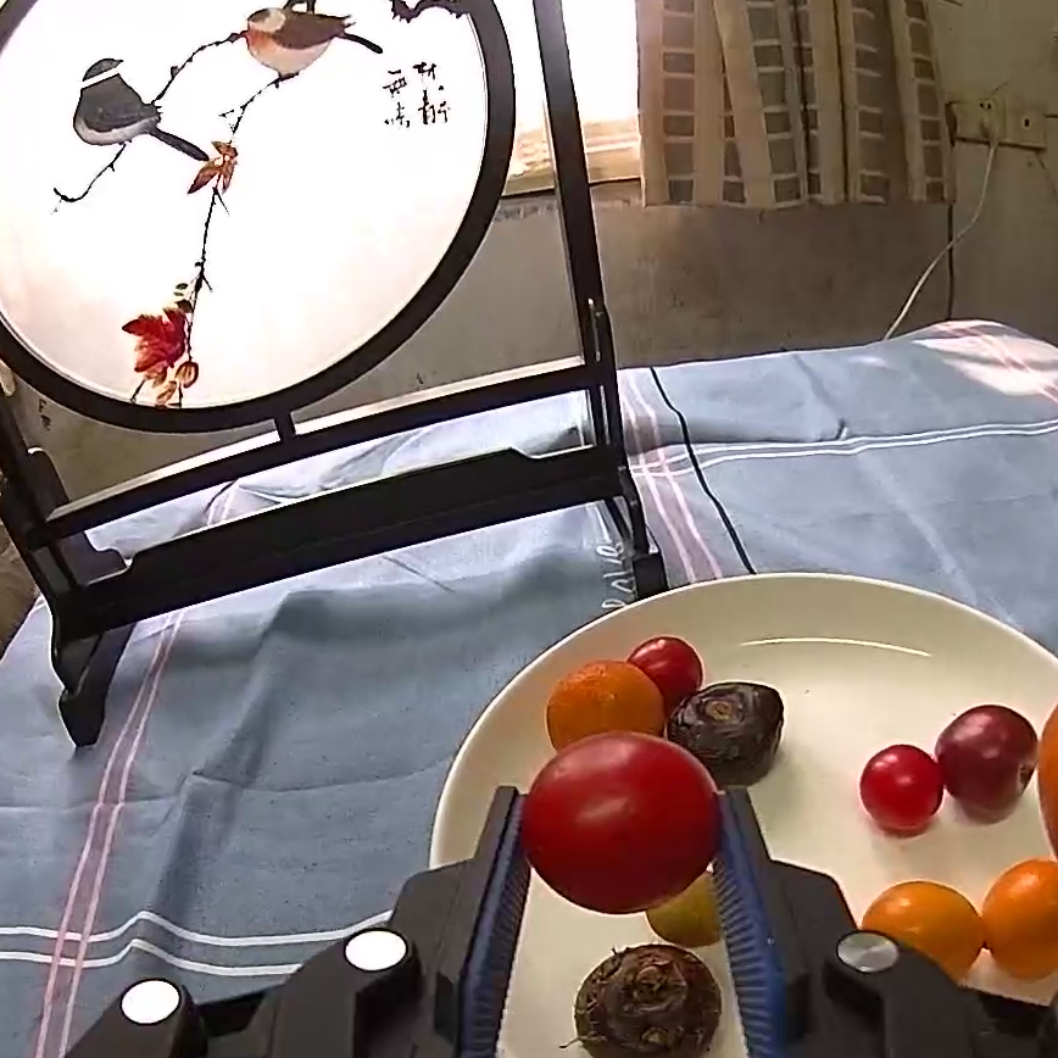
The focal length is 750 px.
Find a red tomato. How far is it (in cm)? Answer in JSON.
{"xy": [621, 822], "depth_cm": 10.4}
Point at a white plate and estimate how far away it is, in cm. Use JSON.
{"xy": [886, 655], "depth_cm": 31.3}
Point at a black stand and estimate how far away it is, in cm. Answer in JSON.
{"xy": [228, 155], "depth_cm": 26.8}
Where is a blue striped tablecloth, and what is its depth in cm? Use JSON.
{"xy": [935, 447], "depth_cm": 48.1}
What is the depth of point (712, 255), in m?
0.994
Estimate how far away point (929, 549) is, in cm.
39.3
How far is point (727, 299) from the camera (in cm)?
103.8
